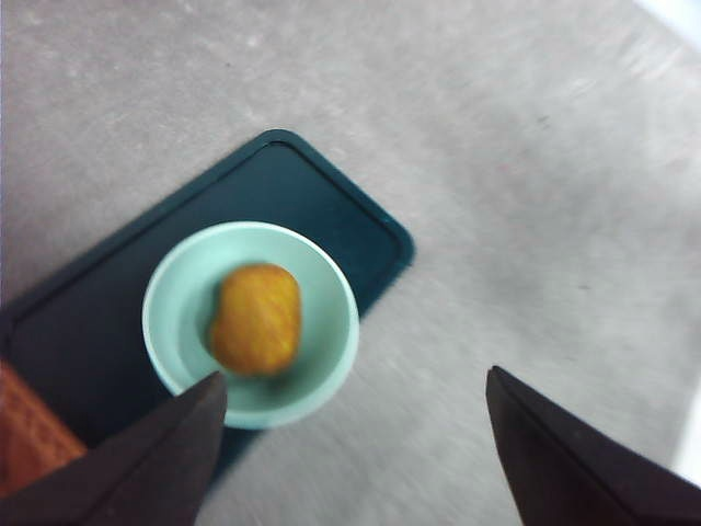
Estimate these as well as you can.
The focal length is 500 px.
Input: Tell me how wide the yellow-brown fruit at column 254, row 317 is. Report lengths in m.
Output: 0.055 metres.
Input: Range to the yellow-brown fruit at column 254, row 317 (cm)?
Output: 30.2 centimetres.
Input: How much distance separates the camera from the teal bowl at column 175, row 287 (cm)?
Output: 30.5 centimetres.
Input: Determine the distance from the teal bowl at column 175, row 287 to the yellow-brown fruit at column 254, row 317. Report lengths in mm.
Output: 52 millimetres.
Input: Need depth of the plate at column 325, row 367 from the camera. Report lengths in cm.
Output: 30.4 centimetres.
